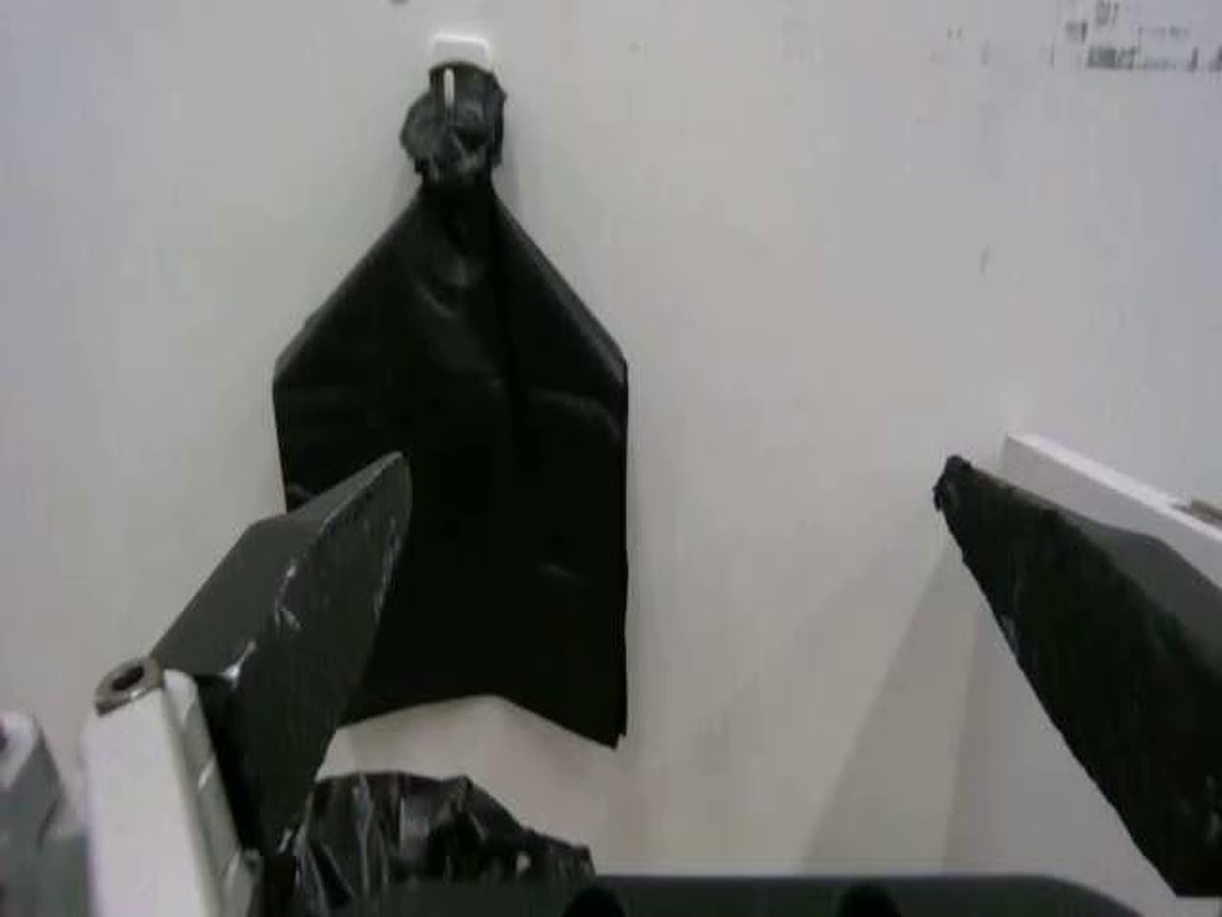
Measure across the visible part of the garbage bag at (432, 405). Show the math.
Actual size: about 28.9 cm
Endpoints: (275, 405), (627, 405)
Apparent size = 627 - 275 = 352 px
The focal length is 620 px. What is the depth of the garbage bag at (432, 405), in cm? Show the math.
Depth = focal length * actual size / apparent size = 620 * 28.9 / 352 = 50.9 cm
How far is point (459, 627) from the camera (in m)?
0.57
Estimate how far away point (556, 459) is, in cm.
51.6
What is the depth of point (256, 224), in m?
0.53
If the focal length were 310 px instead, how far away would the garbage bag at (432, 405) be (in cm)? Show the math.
Depth = focal length * actual size / apparent size = 310 * 28.9 / 352 = 25.5 cm
